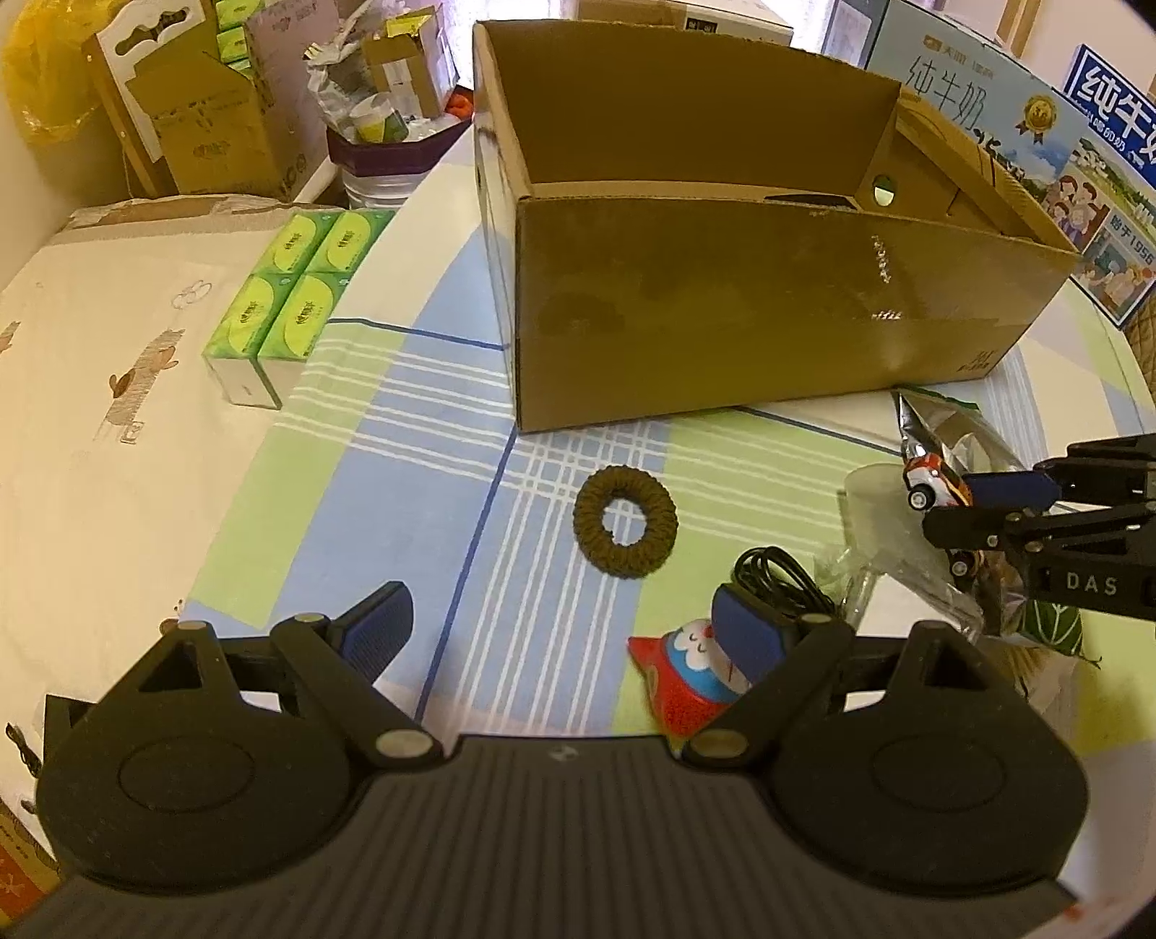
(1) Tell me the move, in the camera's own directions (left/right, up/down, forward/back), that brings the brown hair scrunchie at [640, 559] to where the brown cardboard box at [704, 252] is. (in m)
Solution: 0.015 m to the right, 0.107 m up, 0.049 m back.
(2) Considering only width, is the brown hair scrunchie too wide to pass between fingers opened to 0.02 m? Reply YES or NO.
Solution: YES.
